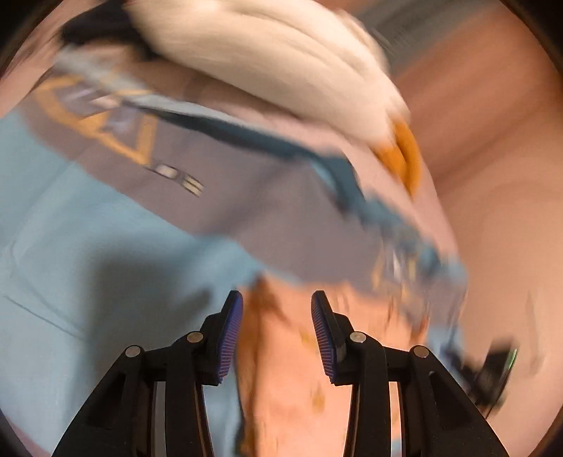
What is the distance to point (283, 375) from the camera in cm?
14.1

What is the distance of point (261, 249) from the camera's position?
0.181m

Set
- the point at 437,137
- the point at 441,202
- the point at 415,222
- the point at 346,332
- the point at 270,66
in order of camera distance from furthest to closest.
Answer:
the point at 441,202
the point at 437,137
the point at 415,222
the point at 270,66
the point at 346,332

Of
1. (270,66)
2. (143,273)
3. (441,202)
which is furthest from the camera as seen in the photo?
(441,202)

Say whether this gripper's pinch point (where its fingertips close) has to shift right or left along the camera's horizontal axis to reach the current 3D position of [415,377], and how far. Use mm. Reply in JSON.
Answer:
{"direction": "right", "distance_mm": 47}

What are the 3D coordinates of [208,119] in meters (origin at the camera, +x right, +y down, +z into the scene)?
(-0.074, -0.123, 0.192)

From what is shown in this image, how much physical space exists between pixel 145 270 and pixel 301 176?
189 mm

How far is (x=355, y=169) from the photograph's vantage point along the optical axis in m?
0.246

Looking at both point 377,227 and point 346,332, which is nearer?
point 346,332

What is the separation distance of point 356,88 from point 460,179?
0.979 meters

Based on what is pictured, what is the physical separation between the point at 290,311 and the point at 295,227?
0.085 metres

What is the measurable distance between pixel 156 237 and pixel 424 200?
66.5cm

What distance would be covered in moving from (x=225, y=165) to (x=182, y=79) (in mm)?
122

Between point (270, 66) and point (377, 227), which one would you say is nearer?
point (270, 66)

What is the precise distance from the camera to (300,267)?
202 mm

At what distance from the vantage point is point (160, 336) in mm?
110

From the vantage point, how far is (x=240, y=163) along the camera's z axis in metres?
0.218

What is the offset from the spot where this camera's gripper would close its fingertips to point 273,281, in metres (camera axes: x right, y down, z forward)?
(-0.005, 0.001, 0.044)

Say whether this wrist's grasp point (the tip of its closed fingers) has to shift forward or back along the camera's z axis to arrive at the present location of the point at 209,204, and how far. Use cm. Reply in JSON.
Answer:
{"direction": "forward", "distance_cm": 4.1}

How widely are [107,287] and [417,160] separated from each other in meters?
0.553

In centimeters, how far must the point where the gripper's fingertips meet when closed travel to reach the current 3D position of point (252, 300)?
3.7

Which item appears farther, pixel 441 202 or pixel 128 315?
pixel 441 202

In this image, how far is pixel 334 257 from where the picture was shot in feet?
0.790

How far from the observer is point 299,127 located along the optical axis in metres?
0.240

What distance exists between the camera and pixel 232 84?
0.189 meters

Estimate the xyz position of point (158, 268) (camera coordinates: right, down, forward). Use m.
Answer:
(-0.081, 0.021, 0.126)

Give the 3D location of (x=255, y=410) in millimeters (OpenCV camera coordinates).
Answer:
(-17, 122, 115)
